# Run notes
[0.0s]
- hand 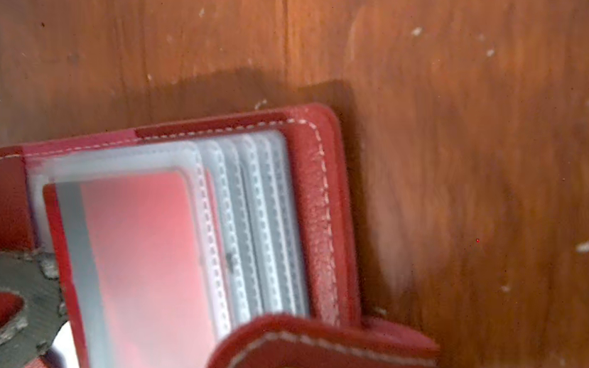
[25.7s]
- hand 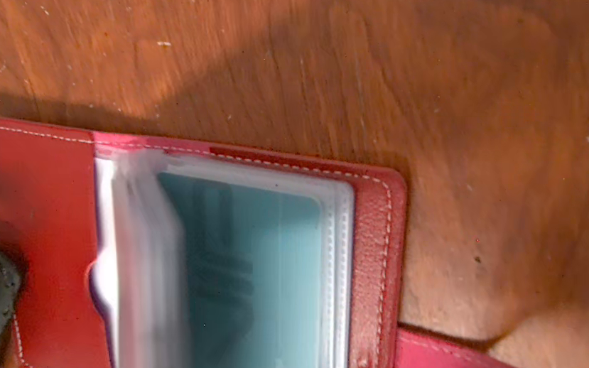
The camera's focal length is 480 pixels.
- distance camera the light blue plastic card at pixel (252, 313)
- 5.8 in.
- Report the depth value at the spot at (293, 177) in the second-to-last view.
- 3.6 in.
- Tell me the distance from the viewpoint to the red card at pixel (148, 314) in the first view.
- 4.2 in.
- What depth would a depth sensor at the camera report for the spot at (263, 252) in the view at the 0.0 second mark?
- 3.6 in.
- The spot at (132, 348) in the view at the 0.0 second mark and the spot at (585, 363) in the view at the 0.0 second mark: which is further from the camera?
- The spot at (132, 348) in the view at the 0.0 second mark.
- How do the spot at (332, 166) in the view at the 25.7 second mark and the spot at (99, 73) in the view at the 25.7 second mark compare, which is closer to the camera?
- The spot at (332, 166) in the view at the 25.7 second mark.
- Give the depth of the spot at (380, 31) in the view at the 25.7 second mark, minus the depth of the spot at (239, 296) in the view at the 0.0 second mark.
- 0.9 in.
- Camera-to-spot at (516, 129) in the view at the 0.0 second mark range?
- 3.0 in.
